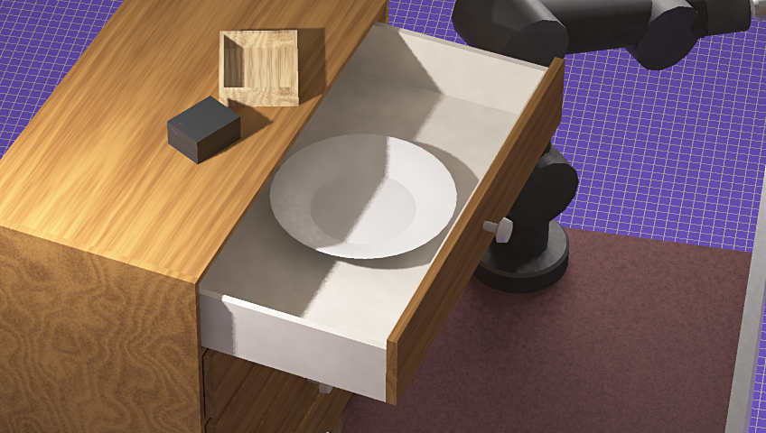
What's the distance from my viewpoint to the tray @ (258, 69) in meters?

Approx. 3.43 m

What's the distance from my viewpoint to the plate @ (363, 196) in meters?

Approx. 3.43 m

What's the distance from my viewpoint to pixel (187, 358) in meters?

Approx. 3.26 m

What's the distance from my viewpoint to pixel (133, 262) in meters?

Approx. 3.21 m

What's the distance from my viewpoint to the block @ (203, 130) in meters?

Approx. 3.31 m

